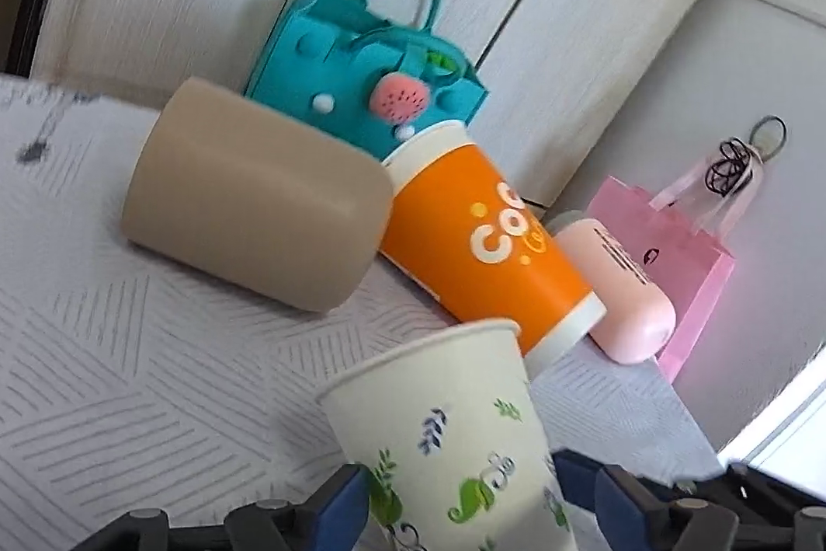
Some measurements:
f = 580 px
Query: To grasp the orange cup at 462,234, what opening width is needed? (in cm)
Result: 6.8 cm
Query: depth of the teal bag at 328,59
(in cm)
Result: 62.6 cm
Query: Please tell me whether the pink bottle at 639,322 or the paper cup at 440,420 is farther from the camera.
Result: The pink bottle
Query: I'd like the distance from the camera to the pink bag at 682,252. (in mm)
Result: 880 mm
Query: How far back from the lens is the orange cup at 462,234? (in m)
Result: 0.291 m
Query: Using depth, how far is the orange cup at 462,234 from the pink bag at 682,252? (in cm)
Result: 68.5 cm
